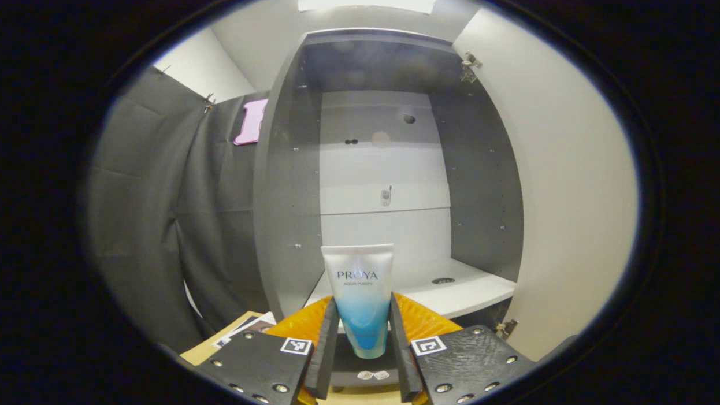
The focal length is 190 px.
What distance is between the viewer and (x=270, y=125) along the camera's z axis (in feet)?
0.62

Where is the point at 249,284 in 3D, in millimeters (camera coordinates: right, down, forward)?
(-507, 424, 656)

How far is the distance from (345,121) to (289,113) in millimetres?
312

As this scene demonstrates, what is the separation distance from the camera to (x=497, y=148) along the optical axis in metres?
0.26

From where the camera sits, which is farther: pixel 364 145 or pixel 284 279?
pixel 364 145

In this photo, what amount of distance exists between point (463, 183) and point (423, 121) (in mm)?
280

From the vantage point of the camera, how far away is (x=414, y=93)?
546 mm

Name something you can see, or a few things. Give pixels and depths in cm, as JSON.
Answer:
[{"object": "white bottom shelf", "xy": [456, 292], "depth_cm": 25.6}, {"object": "open cabinet", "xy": [386, 168], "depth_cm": 50.2}, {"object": "white-and-blue cosmetic tube", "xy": [361, 298], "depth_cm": 11.4}]

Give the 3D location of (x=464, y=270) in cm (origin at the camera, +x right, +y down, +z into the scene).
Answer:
(24.6, 18.1, 35.6)

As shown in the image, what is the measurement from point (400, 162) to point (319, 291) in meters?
0.42

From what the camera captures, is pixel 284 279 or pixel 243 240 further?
pixel 243 240

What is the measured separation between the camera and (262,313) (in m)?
0.66

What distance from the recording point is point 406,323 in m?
0.09

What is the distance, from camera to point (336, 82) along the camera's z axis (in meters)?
0.47

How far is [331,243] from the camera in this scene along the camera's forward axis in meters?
0.47

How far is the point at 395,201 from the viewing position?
49.0cm

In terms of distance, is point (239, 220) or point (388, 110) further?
point (239, 220)

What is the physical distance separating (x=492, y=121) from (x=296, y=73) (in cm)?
38.3
